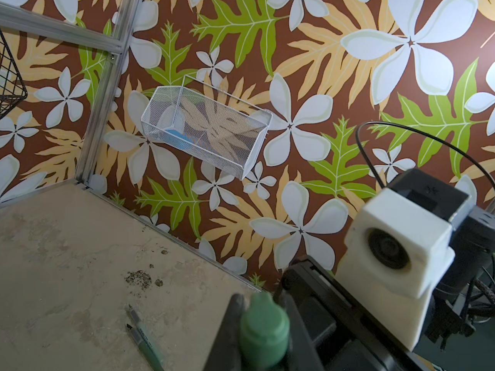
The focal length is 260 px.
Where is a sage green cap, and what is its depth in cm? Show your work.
Location: (265, 321)
Edge pixels: (240, 327), (288, 332)
Span in the image = √((288 - 240)² + (332 - 327)²) = 48 px
Physical span ≈ 1.3 cm
Depth = focal length × physical span / span in the image = 260 × 1.3 / 48 = 7.0 cm
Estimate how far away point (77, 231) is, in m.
0.609
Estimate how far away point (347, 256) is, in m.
0.146
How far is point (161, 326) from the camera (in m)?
0.513
